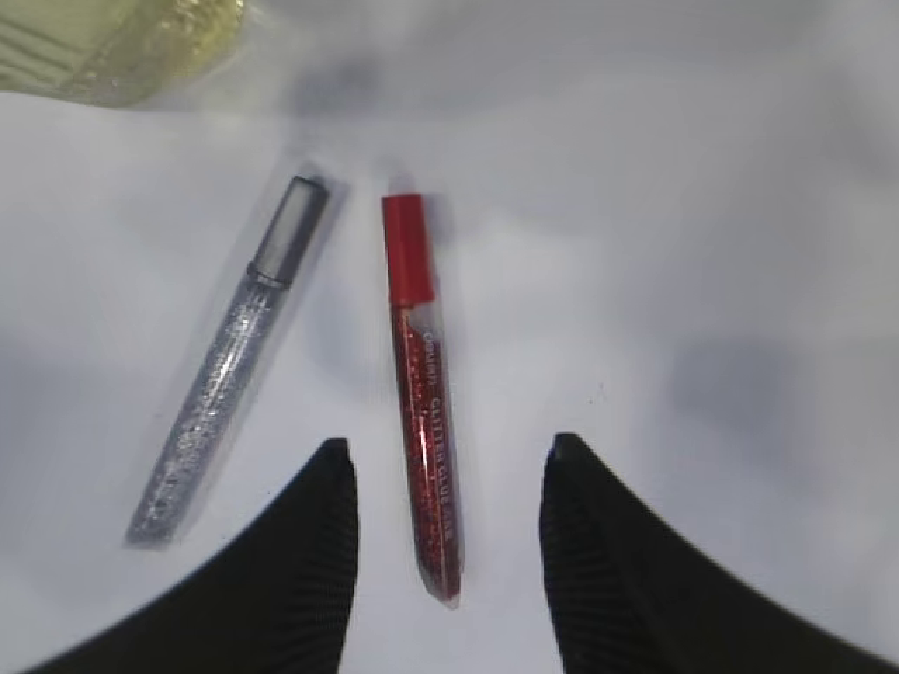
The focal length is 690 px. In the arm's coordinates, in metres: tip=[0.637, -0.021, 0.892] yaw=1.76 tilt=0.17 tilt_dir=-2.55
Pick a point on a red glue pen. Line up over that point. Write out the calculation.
Red glue pen: pixel (423, 407)
Where the gripper would land: (461, 312)
Error right in the picture ≈ -0.010 m
Error up in the picture ≈ -0.027 m
Picture right, in the arm's axes = (cos(yaw), sin(yaw)) = (cos(1.76), sin(1.76)) = (-0.188, 0.982)
Picture up, in the arm's axes = (-sin(yaw), cos(yaw)) = (-0.982, -0.188)
Move = error right × picture right + error up × picture up = -0.010 × (-0.188, 0.982) + (-0.027) × (-0.982, -0.188) = (0.028, -0.005) m
Goal = tip + move = (0.637, -0.021) + (0.028, -0.005) = (0.665, -0.026) m
Distance to move = √(0.028² + (-0.005)²) = 0.028 m
Lined up before moving (within 0.02 m)? 0.028 ≥ 0.02, so no
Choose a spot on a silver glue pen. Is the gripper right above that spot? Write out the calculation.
Silver glue pen: pixel (232, 358)
Where the gripper would land: (461, 312)
Error right in the picture ≈ -0.068 m
Error up in the picture ≈ -0.013 m
Picture right, in the arm's axes = (cos(yaw), sin(yaw)) = (cos(1.76), sin(1.76)) = (-0.188, 0.982)
Picture up, in the arm's axes = (-sin(yaw), cos(yaw)) = (-0.982, -0.188)
Move = error right × picture right + error up × picture up = -0.068 × (-0.188, 0.982) + (-0.013) × (-0.982, -0.188) = (0.026, -0.064) m
Goal = tip + move = (0.637, -0.021) + (0.026, -0.064) = (0.663, -0.085) m
Distance to move = √(0.026² + (-0.064)²) = 0.069 m
Lined up (within 0.02 m)? 0.069 ≥ 0.02, so no
